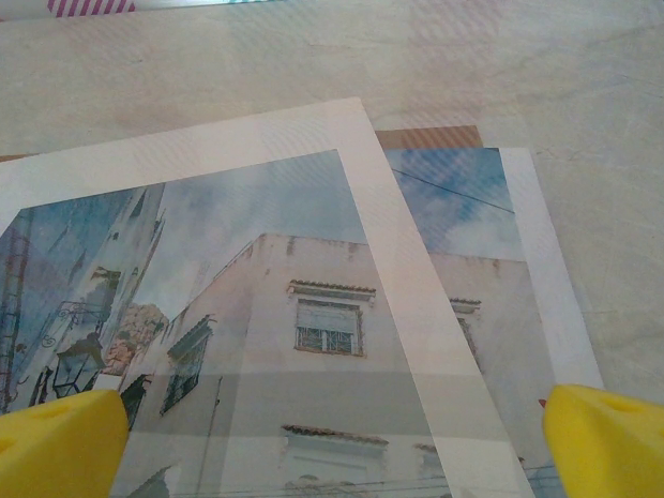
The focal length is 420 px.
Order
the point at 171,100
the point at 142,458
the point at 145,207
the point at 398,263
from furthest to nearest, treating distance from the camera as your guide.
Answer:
1. the point at 171,100
2. the point at 145,207
3. the point at 398,263
4. the point at 142,458

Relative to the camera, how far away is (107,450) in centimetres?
8.6

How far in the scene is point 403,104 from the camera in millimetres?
273

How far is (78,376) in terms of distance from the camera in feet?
0.562

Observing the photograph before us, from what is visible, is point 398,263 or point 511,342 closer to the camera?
point 511,342

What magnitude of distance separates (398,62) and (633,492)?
294 mm

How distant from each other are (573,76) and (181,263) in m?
0.273

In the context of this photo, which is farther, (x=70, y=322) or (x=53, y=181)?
(x=53, y=181)

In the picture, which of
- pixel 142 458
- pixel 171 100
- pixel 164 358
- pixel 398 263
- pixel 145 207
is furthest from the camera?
pixel 171 100

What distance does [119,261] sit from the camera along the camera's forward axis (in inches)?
8.19

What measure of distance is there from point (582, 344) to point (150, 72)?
337 millimetres

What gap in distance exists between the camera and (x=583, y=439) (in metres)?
0.081

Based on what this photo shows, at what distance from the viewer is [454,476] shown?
0.140 meters

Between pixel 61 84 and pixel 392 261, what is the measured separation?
304 millimetres

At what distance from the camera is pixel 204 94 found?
0.978ft

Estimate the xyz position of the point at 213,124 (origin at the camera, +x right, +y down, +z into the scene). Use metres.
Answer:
(-0.077, -0.081, 0.274)

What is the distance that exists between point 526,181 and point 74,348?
0.764 ft

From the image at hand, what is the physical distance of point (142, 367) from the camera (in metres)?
0.172

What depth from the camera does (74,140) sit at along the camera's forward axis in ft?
0.904

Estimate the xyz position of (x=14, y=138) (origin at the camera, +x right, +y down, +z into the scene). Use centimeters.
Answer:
(-21.7, -7.5, 28.3)

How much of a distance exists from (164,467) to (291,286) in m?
0.086

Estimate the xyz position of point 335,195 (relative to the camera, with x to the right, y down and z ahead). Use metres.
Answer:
(0.002, -0.029, 0.226)

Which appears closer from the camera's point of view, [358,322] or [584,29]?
[358,322]
